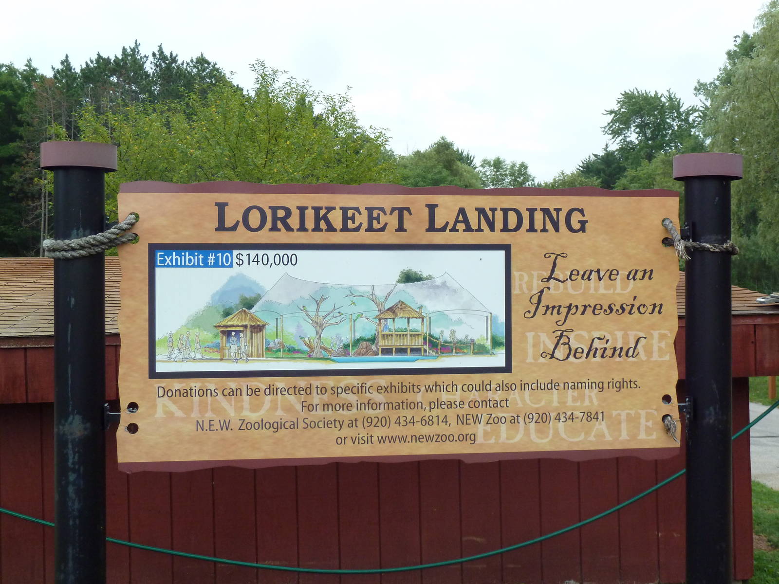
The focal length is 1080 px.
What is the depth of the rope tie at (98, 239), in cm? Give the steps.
Edge pixels: (43, 249), (138, 219)
Actual span ~ 22.9 cm
Span in pixels = sqrt((138 - 43)**2 + (249 - 219)**2) = 100 px
Depth = focal length * actual span / span in pixels = 1080 * 22.9 / 100 = 247.3 cm
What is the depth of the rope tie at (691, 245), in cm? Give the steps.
Edge pixels: (661, 224), (738, 253)
Actual span ~ 20.5 cm
Span in pixels = sqrt((738 - 661)**2 + (253 - 224)**2) = 82 px
Depth = focal length * actual span / span in pixels = 1080 * 20.5 / 82 = 270.0 cm
